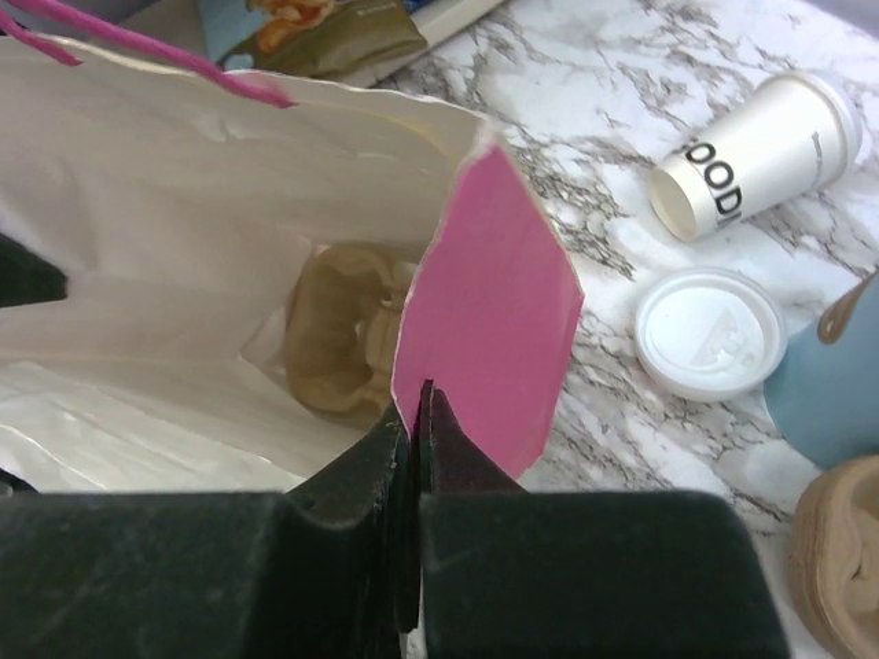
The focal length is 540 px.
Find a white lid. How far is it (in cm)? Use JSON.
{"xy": [709, 328], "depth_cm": 36.5}
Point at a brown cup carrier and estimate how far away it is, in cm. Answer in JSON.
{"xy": [349, 298], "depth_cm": 33.7}
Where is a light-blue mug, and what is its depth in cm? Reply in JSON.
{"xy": [822, 391], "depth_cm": 30.7}
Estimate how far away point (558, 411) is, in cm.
38.0
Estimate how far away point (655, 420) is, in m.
0.371
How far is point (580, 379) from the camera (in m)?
0.387
